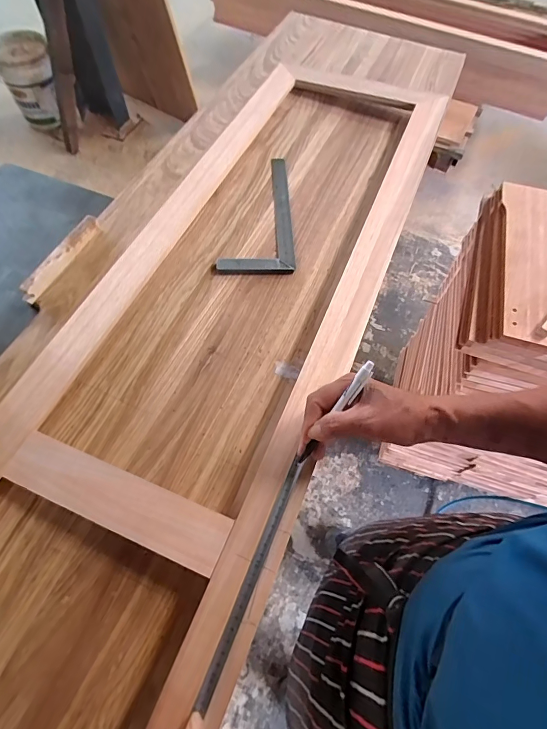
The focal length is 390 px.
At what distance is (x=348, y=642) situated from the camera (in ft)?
1.45

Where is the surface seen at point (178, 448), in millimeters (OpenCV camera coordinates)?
(-121, 107, 493)

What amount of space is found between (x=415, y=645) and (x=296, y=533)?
1013 millimetres

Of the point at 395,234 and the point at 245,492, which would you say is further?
the point at 395,234

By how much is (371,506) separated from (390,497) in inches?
2.91

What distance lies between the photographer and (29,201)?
69.5 centimetres

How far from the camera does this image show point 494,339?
2.334 ft

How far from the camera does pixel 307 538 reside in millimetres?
1253

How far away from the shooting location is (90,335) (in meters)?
0.53

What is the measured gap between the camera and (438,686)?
0.836ft

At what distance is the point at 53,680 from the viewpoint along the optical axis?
0.38m

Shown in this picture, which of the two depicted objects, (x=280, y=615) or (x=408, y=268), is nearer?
(x=280, y=615)

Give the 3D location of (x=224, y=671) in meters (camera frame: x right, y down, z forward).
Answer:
(-0.045, 0.284, 0.359)

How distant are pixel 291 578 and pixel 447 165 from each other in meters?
2.23

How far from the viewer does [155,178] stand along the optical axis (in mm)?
724

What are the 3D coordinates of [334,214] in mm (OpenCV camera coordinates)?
(111, -273, 706)

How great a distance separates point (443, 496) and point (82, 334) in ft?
4.12

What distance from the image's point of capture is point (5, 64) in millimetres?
1832

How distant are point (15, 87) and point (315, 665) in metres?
2.63

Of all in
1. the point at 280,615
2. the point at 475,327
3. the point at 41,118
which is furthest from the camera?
the point at 41,118

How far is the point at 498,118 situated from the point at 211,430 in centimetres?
268.8

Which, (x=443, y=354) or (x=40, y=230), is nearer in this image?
(x=40, y=230)

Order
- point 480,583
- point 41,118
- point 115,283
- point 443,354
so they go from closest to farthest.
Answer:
point 480,583
point 115,283
point 443,354
point 41,118
